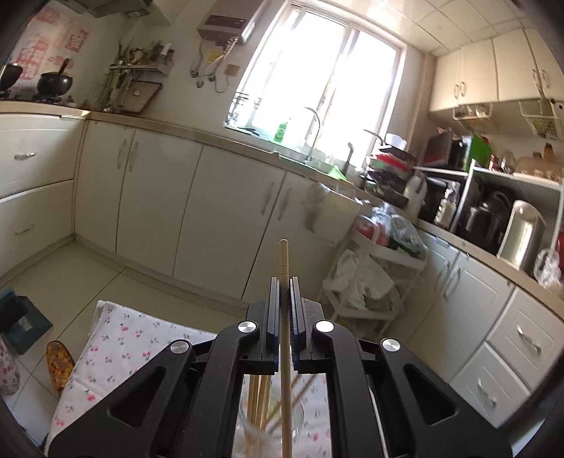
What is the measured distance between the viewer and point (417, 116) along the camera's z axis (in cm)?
127.4

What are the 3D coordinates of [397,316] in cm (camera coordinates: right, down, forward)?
(59.2, 44.0, 92.2)

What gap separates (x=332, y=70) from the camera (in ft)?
4.313

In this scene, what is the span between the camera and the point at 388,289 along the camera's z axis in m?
0.729

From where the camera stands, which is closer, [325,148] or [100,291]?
[100,291]

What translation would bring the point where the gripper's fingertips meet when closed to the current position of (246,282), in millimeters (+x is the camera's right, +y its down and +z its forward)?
(-165, 223, 901)

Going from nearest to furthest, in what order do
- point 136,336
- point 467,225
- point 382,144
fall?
point 136,336 → point 467,225 → point 382,144

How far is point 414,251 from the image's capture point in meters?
0.791

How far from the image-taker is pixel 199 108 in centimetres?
123.4

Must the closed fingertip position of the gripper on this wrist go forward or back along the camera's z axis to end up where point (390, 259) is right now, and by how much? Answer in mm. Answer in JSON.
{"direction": "forward", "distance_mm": 623}

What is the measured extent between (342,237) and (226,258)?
0.529m

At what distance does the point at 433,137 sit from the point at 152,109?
2024 mm

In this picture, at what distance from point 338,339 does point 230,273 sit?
0.993 metres

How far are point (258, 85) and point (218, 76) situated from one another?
0.301 metres

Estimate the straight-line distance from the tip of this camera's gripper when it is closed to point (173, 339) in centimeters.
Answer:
30.5

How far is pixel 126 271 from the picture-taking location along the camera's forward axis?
0.951 metres

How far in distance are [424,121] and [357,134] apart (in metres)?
0.596

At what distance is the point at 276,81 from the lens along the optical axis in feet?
4.330

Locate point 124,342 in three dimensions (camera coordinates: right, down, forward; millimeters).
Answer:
(-253, 184, 247)

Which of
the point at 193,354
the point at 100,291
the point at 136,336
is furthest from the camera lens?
the point at 100,291

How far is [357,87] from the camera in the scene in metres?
1.370

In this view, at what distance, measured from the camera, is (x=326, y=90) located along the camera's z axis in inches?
53.66

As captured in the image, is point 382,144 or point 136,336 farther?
point 382,144

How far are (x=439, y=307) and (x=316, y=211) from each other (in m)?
0.692

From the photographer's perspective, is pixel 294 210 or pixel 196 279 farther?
pixel 196 279

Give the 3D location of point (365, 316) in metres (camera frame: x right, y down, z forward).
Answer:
(0.366, 0.379, 0.835)

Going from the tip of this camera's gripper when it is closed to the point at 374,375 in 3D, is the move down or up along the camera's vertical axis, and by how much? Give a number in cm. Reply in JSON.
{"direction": "down", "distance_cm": 1.9}
